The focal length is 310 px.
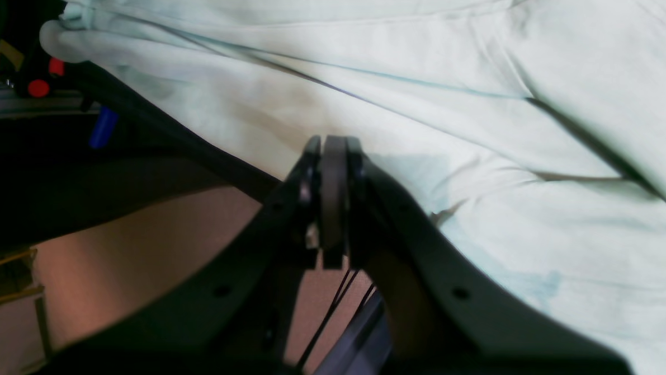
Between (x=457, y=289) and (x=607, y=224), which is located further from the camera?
(x=607, y=224)

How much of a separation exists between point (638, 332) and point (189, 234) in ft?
4.65

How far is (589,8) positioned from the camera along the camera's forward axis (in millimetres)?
137

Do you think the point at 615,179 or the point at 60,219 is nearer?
the point at 615,179

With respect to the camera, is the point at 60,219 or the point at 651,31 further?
the point at 60,219

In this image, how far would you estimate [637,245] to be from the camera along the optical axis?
148 mm

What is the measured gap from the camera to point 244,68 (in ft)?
0.76

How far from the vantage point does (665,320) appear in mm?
148

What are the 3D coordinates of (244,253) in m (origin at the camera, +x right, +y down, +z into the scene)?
(-0.020, 0.015, 0.069)

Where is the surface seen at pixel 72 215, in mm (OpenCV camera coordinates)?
(-598, 63, 711)

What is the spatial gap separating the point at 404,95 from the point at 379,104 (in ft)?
0.06

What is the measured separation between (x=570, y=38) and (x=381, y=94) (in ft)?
0.32

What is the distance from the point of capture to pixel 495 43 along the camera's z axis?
157 mm

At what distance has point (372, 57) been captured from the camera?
18.8cm

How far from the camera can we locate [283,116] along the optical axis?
0.23 m

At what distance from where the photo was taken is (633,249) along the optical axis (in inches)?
5.87

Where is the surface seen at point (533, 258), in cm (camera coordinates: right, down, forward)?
(11.3, 4.0, 17.1)

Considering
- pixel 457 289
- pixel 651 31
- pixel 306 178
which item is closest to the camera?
pixel 457 289

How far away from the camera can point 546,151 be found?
6.20 inches

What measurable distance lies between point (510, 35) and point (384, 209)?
0.13 metres

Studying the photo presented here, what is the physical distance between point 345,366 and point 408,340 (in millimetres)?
193

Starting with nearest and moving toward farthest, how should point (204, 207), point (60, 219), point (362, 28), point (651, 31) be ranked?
point (651, 31), point (362, 28), point (60, 219), point (204, 207)

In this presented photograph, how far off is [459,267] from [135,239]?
178.8cm
